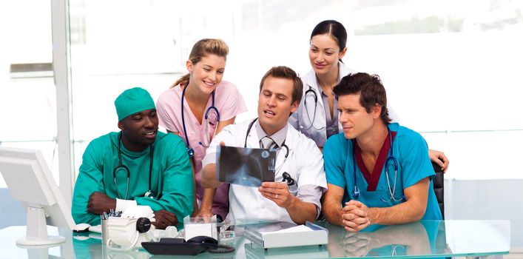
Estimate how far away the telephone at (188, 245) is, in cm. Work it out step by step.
Opposite edges: (146, 251), (231, 246)
True span parallel to the image plane ≈ 31.8 cm
Span in pixels = √((231 - 146)² + (251 - 246)²) = 85 px
Focal length ≈ 720 px
Distance from the camera = focal length × true span / span in pixels = 720 × 31.8 / 85 = 269.4 cm
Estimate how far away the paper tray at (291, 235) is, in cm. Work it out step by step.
Opposite edges: (245, 236), (328, 231)
True span parallel to the image plane ≈ 32.1 cm
Span in pixels = √((328 - 245)² + (236 - 231)²) = 83 px
Distance from the camera = focal length × true span / span in pixels = 720 × 32.1 / 83 = 278.5 cm
